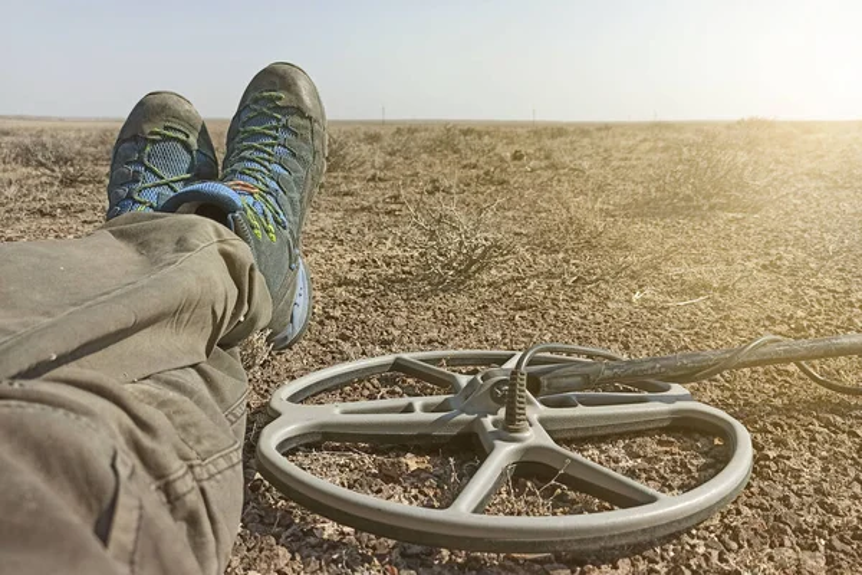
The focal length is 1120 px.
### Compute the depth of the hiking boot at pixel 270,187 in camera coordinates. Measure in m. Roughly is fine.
roughly 1.04 meters

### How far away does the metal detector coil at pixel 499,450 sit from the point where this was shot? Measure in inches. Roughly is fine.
roughly 31 inches

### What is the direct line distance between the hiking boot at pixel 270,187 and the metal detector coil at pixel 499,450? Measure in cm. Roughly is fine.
roughly 38 centimeters

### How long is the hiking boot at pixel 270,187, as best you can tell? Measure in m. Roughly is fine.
roughly 0.27 meters

